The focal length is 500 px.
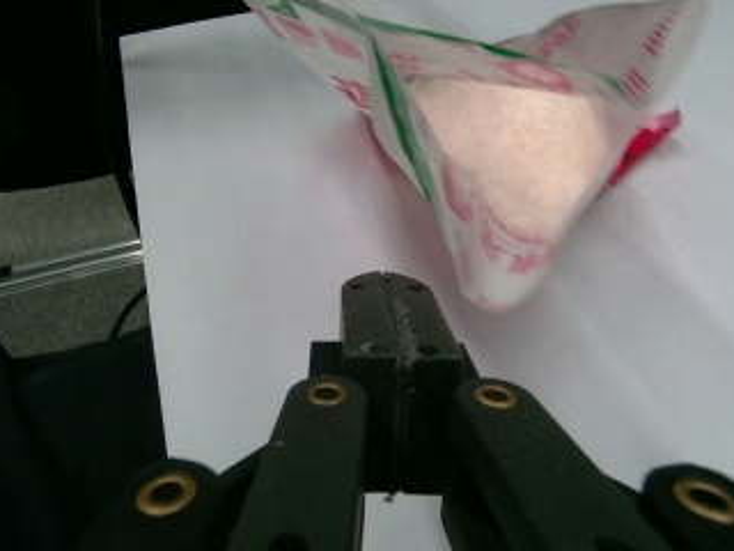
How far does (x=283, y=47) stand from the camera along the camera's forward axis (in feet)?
1.128

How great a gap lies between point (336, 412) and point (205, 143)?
0.764 ft

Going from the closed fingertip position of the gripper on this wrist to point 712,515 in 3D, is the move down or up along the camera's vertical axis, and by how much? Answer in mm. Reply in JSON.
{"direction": "down", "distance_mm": 18}

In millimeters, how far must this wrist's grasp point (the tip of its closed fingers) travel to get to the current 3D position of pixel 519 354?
79

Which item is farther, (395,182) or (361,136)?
(361,136)

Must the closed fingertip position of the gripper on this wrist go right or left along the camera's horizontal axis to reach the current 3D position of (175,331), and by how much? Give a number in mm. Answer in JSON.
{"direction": "left", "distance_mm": 72}

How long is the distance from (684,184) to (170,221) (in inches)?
9.13

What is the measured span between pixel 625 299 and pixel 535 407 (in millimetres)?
135

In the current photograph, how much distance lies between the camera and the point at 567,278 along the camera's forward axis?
0.193m

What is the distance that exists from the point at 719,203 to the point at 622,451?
0.135 meters

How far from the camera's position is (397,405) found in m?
0.078

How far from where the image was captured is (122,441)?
9.84 inches

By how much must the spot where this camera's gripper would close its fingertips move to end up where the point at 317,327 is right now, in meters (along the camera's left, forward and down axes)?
(0.019, 0.067, 0.012)

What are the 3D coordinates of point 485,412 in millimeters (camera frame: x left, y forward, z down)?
(-16, 68, 18)

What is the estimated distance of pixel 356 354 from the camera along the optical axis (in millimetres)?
78

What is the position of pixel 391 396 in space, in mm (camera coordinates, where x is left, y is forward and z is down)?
(-4, 78, 19)

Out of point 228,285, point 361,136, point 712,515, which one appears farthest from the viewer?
point 361,136

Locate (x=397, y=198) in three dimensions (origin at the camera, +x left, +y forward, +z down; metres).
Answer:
(-0.013, 0.226, -0.035)

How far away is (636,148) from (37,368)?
1.169 ft

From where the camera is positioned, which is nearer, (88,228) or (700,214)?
(700,214)

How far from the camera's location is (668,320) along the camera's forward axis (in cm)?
18.0

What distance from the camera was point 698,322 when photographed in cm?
17.9

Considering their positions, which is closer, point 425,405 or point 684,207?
point 425,405

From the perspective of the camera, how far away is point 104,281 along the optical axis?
1128 mm

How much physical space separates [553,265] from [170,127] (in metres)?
0.217

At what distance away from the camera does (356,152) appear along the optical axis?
0.252m

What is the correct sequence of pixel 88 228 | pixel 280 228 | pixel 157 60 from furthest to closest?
pixel 88 228
pixel 157 60
pixel 280 228
